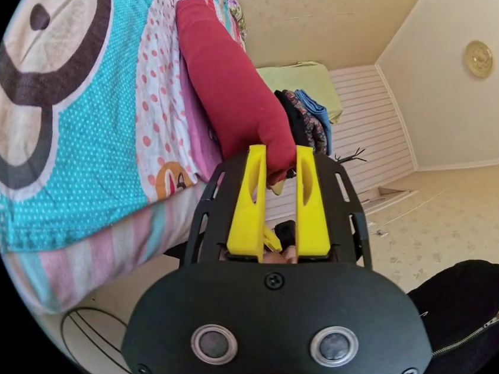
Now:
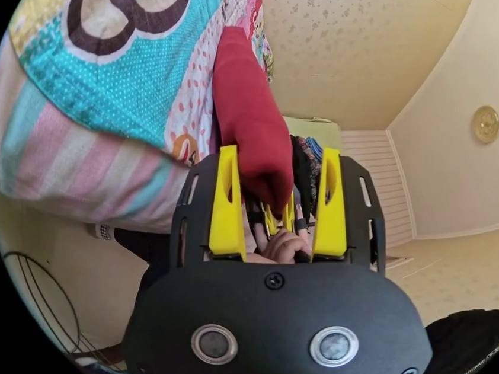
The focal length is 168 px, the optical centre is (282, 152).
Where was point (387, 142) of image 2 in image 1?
[378, 76]
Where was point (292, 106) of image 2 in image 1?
[273, 55]
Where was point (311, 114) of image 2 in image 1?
[294, 59]
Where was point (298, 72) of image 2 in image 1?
[272, 18]
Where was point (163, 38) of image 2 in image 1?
[91, 82]
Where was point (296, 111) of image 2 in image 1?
[279, 59]
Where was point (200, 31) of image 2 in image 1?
[139, 30]
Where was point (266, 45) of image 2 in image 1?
[232, 0]
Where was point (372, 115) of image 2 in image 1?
[359, 51]
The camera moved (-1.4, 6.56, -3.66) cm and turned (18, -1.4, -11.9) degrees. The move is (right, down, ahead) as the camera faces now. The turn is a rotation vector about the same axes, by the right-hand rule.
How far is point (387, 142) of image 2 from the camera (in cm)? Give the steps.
Match in image 1: (378, 76)
Lens distortion: too large to triangulate
Depth ≈ 322.2 cm
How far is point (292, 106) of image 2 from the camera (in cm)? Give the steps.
Match in image 1: (273, 55)
Lens distortion: too large to triangulate
Depth ≈ 264.1 cm
